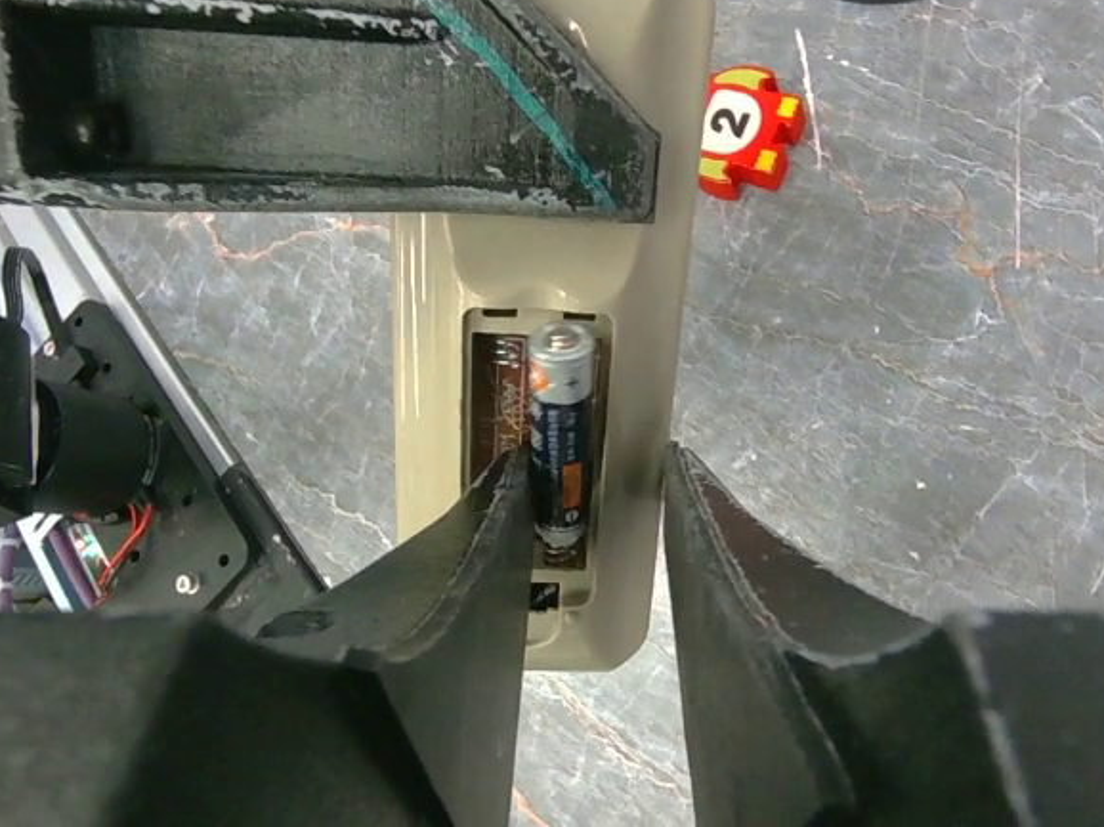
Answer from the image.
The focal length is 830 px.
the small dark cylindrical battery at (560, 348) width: 10 mm
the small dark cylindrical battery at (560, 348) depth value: 132 mm
